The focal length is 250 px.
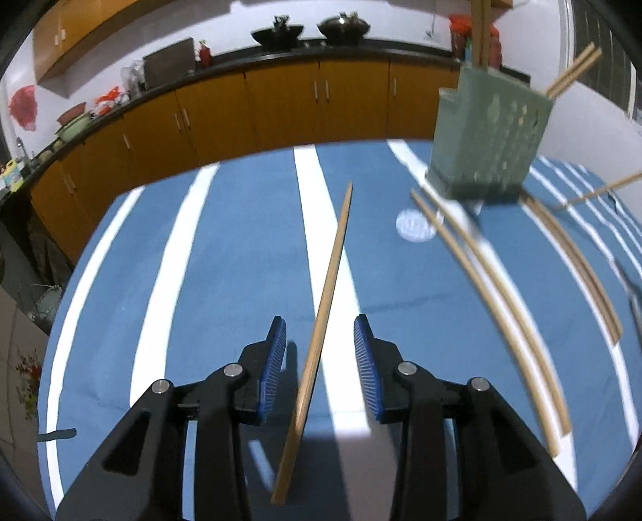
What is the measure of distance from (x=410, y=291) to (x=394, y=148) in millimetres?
234

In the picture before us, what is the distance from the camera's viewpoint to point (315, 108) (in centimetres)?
114.0

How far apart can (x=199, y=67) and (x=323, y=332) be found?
188.0 centimetres

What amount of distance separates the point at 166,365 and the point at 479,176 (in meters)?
0.32

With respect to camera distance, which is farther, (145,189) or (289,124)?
(289,124)

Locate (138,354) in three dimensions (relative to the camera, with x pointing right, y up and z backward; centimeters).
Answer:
(-13.0, -6.8, -13.3)

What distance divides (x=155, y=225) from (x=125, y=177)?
150.1cm

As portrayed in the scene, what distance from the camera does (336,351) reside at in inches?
5.39

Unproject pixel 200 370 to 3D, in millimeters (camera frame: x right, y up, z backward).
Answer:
(-74, -68, -129)

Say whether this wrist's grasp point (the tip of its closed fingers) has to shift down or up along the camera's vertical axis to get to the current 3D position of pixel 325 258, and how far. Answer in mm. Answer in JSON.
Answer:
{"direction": "up", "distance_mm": 36}

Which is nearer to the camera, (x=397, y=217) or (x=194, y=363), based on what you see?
(x=194, y=363)

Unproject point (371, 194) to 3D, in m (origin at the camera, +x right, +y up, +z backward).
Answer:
(0.051, 0.066, -0.237)

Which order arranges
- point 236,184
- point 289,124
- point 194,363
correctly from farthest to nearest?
point 289,124, point 236,184, point 194,363

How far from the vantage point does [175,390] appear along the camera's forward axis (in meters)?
0.06

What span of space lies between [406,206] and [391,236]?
0.05 m

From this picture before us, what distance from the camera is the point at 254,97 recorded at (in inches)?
40.81

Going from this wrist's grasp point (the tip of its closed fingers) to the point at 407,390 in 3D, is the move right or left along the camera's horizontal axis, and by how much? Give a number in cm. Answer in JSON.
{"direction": "right", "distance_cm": 2.9}

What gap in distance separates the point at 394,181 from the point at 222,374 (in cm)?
24.6

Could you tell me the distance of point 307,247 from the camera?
193mm

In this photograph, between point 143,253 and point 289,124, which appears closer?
point 143,253

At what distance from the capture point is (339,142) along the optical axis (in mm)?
1314

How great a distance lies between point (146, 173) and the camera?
46.79 inches

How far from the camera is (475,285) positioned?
158mm

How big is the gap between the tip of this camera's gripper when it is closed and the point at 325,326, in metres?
0.02

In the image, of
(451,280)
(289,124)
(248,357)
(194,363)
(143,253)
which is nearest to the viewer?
(248,357)

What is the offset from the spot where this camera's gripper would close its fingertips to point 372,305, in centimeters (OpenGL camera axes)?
(3.4, 0.5, -2.5)

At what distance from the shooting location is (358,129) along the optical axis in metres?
1.27
